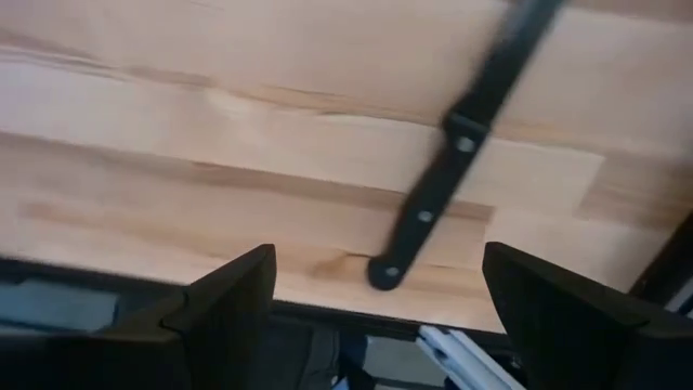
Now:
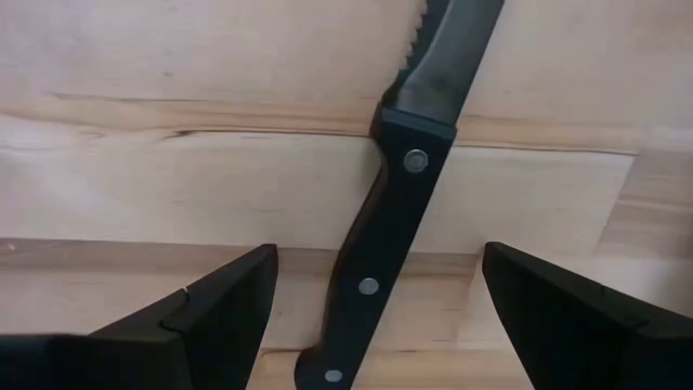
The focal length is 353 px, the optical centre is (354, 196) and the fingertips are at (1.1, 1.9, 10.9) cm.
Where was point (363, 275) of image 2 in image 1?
[421, 210]
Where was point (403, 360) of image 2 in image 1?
[437, 271]
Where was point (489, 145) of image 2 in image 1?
[513, 138]
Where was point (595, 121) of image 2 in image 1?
[582, 131]
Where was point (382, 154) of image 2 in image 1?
[446, 138]
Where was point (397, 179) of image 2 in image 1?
[451, 154]
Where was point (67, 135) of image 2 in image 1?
[261, 107]
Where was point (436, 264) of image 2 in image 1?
[470, 208]
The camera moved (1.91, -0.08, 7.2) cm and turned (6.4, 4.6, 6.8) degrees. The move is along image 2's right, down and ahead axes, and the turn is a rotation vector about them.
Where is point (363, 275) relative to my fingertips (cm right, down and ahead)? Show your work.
Match in image 1: (421, 210)
Lens distortion: small
Without the rotation = (421, 210) rotated by (-6.4, -4.6, -6.8) degrees = (396, 243)
Shift in x = 396 - 363 = 33 px
Pixels from centre = 396 - 354 = 42 px
Depth = (focal length × move right - pixels from centre × move ahead) / shift = (353 × 1.91 - 42 × 7.2) / 33 = (674.23 - 302.4) / 33 = 371.83 / 33 = 11.3 cm
Right of the camera = (x - centre x) × depth / focal length = (363 - 354) × 11.3 / 353 = 0.3 cm
Down from the camera = (y - centre y) × depth / focal length = (275 - 196) × 11.3 / 353 = 2.5 cm
Offset = (right, down, depth) - fingertips = (0.3, 2.5, 11.3) - (1.1, 1.9, 10.9) = (-0.8, 0.6, 0.4) cm
Is that point where the fingertips would close? yes
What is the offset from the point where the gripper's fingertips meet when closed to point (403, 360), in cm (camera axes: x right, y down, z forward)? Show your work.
Match in image 1: (437, 271)
Lens distortion: small
Without the rotation = (437, 271) rotated by (-6.4, -4.6, -6.8) degrees = (420, 303)
Shift in y = 303 - 360 = -57 px
Pixels from centre = 303 - 196 = 107 px
Depth = (focal length × move down - pixels from centre × move ahead) / shift = (353 × (-0.08) - 107 × 7.2) / (-57) = (-28.24 - 770.4) / (-57) = -798.64 / (-57) = 14.0 cm
Right of the camera = (x - centre x) × depth / focal length = (403 - 354) × 14.0 / 353 = 1.9 cm
Down from the camera = (y - centre y) × depth / focal length = (360 - 196) × 14.0 / 353 = 6.5 cm
Offset = (right, down, depth) - fingertips = (1.9, 6.5, 14.0) - (1.1, 1.9, 10.9) = (0.8, 4.6, 3.1) cm
Is that point where the fingertips would close? no
